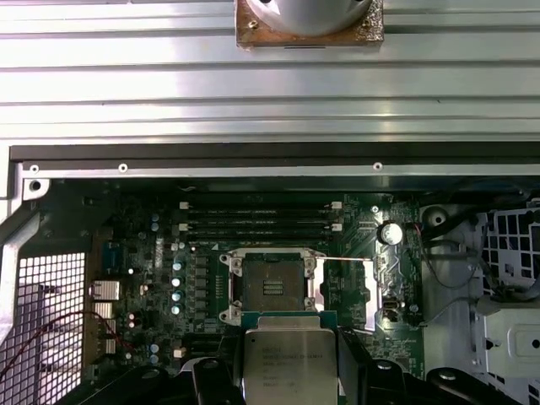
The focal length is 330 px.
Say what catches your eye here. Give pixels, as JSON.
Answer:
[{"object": "cpu cover", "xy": [370, 290]}]

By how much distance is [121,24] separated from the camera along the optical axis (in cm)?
36.4

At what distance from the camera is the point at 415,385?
10.0 cm

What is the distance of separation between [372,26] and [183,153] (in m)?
0.282

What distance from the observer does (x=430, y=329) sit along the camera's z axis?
328mm

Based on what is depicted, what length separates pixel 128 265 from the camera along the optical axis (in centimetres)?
32.5

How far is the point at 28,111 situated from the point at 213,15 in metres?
0.229

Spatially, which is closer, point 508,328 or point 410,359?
point 508,328

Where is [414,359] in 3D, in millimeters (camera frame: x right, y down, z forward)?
(137, 145, 313)

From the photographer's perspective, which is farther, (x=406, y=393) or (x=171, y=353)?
(x=171, y=353)

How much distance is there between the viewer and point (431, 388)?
0.098 metres

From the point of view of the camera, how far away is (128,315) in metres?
0.312

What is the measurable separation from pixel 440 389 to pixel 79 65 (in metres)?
0.426

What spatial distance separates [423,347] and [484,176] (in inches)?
7.91

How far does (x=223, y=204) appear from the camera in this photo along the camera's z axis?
0.328m

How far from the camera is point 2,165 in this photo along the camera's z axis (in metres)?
0.184

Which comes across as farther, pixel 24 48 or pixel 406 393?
pixel 24 48

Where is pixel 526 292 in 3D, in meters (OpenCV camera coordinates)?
(0.203, 0.068, 0.262)
